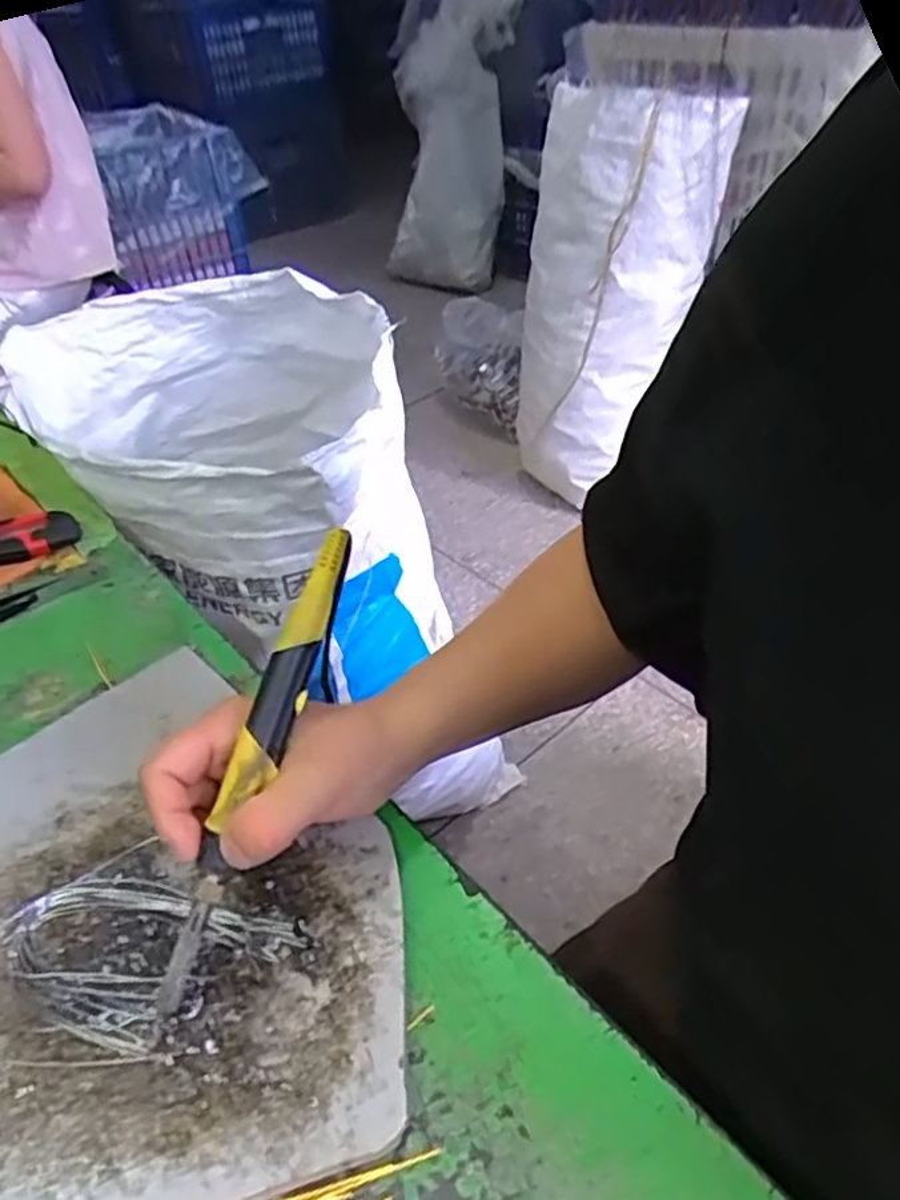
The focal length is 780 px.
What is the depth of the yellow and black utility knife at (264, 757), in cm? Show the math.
Edges: (346, 529), (155, 1014)
Actual span across the view ≈ 21.3 cm
Span in the image = √((346 - 155)² + (1014 - 529)²) = 521 px
Distance = focal length × actual span / span in the image = 780 × 21.3 / 521 = 31.9 cm
